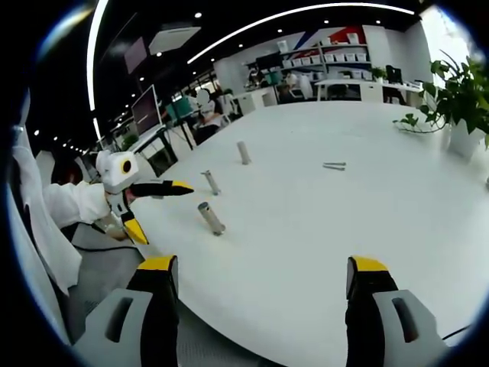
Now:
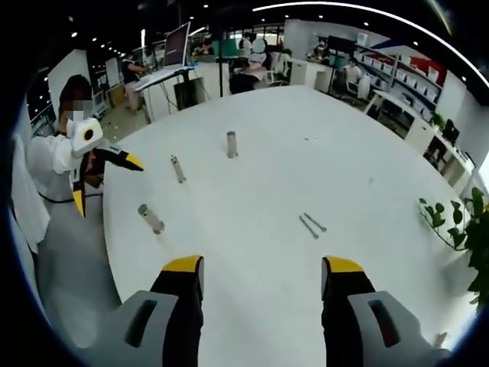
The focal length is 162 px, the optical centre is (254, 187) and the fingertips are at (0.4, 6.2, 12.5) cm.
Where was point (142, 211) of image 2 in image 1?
[203, 206]
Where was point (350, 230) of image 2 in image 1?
[360, 157]
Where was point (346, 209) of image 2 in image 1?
[349, 149]
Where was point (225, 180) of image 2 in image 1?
[254, 176]
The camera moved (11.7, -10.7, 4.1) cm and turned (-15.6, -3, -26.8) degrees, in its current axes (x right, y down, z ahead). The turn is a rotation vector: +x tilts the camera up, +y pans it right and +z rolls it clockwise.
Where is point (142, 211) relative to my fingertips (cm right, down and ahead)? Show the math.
Match in image 1: (203, 206)
Lens distortion: too large to triangulate
Estimated depth ≈ 20.6 cm
Right of the camera ≈ -17.4 cm
Down from the camera ≈ 3.8 cm
Offset = (right, down, depth) - fingertips = (-17.4, 3.8, 20.6) - (0.4, 6.2, 12.5) = (-17.8, -2.4, 8.1) cm
Between the fingers? no
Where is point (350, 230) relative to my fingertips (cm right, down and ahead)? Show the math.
Match in image 1: (360, 157)
Lens distortion: noticeable, but triangulation still works here
With the camera's turn undone = (360, 157) rotated by (15.6, 3, 26.8) degrees = (391, 168)
Disparity in y = 168 - 230 = -62 px
Pixels from centre = 168 - 187 = -19 px
Depth = (focal length · move down - pixels from centre · move ahead) / disparity = (162 · (-10.7) - (-19) · 4.1) / (-62) = (-1733.4 - (-77.9)) / (-62) = -1655.5 / (-62) = 26.7 cm
Right of the camera ≈ 18.6 cm
Down from the camera ≈ 8.4 cm
Offset = (right, down, depth) - fingertips = (18.6, 8.4, 26.7) - (0.4, 6.2, 12.5) = (18.2, 2.2, 14.2) cm
Between the fingers? no
